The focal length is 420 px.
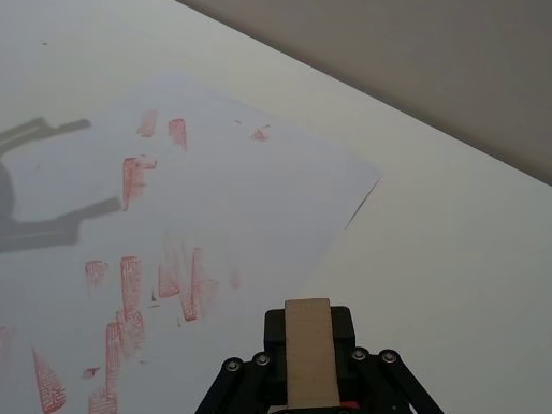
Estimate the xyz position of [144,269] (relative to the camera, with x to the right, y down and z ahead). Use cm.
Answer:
(-7.4, 3.6, 24.2)

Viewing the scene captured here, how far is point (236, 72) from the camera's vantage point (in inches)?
14.05

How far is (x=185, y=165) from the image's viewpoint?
0.952 feet

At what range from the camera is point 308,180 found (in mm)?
289

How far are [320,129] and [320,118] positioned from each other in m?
0.013

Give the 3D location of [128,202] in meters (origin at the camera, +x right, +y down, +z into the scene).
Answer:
(-0.093, -0.003, 0.270)

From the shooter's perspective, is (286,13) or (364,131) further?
(286,13)

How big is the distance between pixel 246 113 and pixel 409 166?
12.9cm

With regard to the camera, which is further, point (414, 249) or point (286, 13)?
point (286, 13)

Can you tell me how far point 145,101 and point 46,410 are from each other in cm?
21.8

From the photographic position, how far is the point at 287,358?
14.0 centimetres

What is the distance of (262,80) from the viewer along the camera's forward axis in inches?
13.92

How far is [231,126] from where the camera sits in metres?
0.317

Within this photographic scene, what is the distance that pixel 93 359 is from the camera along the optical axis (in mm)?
211

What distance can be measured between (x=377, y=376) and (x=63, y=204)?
8.65 inches

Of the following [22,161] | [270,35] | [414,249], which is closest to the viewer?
[414,249]

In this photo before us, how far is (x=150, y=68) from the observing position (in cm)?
35.2

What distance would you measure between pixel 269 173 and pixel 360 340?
0.414 ft

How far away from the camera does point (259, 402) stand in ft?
0.417

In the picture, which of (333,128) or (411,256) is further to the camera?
(333,128)

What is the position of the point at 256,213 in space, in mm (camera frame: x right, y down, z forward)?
(-12, 5, 269)

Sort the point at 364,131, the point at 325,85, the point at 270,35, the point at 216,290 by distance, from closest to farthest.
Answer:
the point at 216,290, the point at 364,131, the point at 325,85, the point at 270,35

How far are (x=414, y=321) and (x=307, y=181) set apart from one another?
4.46 inches
